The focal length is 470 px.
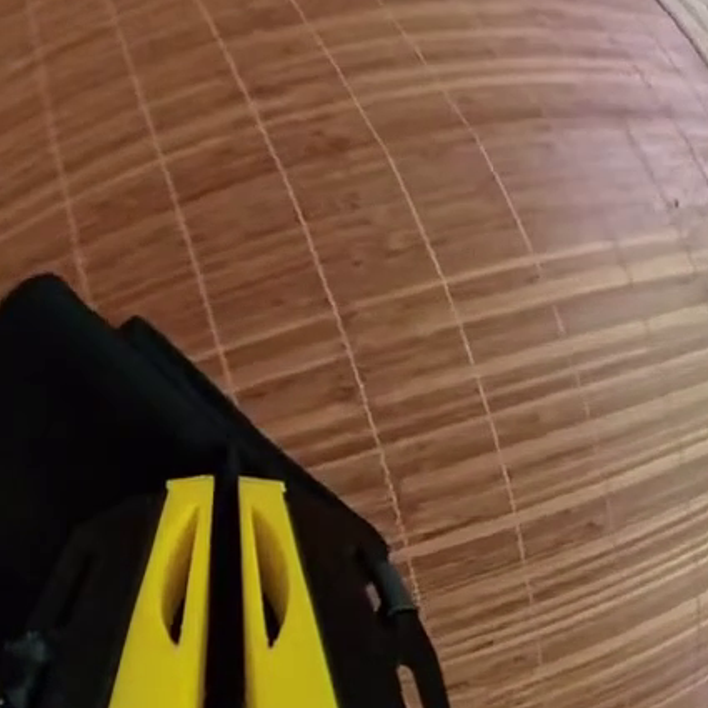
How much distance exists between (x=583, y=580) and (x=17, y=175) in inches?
15.15

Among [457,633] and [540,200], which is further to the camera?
[540,200]

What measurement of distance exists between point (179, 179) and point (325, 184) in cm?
7.6

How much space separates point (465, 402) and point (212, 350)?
12.0cm

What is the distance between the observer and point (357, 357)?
0.718 feet

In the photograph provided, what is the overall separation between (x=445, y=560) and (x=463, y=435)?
0.189 feet

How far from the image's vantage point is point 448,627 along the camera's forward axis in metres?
0.192

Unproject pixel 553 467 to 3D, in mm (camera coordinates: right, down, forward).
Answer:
(98, 48, 214)

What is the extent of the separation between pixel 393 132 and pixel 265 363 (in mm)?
145

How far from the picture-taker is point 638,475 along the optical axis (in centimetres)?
21.8

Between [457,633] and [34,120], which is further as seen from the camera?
[34,120]

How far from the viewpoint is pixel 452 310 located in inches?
8.97

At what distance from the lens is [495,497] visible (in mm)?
208

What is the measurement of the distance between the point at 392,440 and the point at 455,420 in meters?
0.031

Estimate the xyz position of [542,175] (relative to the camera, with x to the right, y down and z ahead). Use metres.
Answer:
(0.105, -0.101, 0.252)

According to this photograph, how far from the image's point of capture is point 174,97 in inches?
9.81

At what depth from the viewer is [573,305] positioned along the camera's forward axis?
23.5 centimetres

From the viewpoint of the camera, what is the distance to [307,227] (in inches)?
9.17

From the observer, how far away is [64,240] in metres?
0.224

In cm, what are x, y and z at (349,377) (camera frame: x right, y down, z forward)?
(-0.2, 1.0, 21.6)
